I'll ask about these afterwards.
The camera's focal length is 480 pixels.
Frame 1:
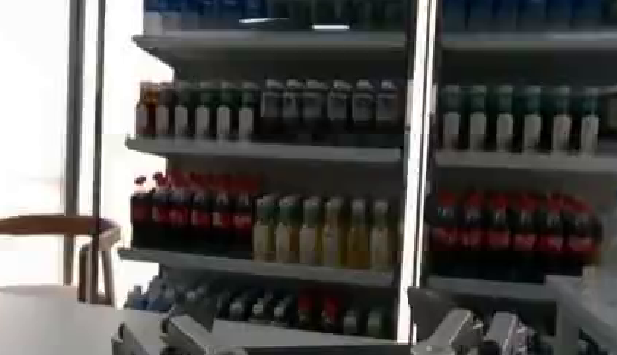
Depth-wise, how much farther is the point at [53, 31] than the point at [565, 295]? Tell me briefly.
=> 1.30 meters farther.
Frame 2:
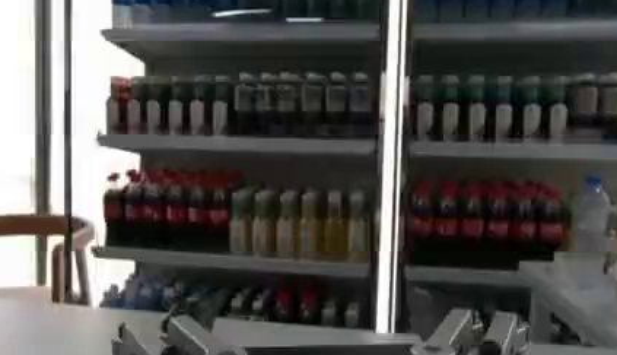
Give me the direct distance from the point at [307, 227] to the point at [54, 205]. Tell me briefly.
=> They're about 1.44 meters apart.
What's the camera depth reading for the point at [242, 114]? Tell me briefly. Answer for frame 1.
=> Depth: 1.52 meters.
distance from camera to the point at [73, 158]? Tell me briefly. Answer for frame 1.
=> I'd estimate 2.29 meters.
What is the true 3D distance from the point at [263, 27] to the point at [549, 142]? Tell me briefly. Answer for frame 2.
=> Best guess: 0.89 meters.
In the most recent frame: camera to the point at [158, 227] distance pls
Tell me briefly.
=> Somewhere near 1.52 meters.
